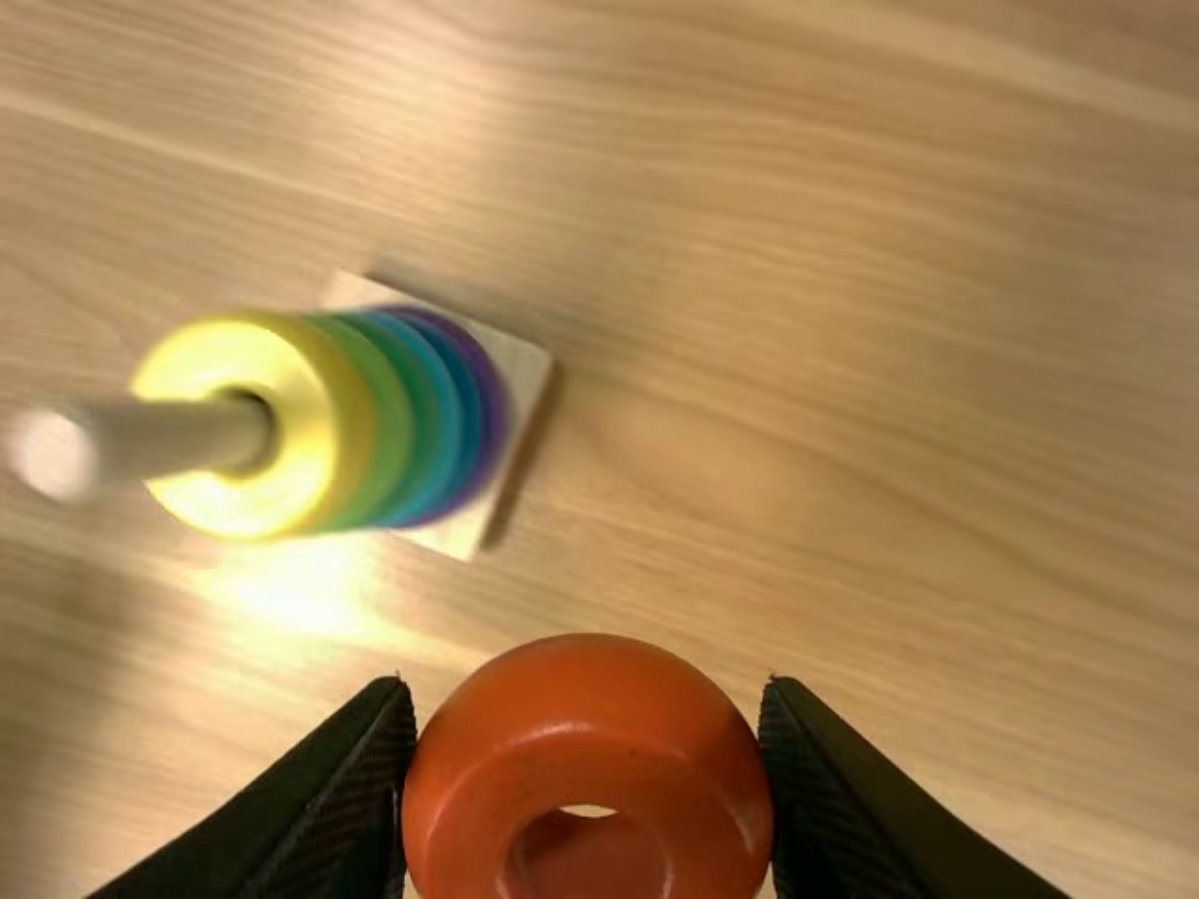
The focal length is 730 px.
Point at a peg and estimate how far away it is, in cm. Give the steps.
Location: (158, 442)
Edges: (137, 400), (150, 480)
Size in pixels = √((150 − 137)² + (480 − 400)²) = 81 px
Real size ≈ 1.3 cm
Depth = focal length × real size ÷ size in pixels = 730 × 1.3 ÷ 81 = 11.7 cm
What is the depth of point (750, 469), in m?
0.28
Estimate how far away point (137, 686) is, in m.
0.30
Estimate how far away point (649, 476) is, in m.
0.28
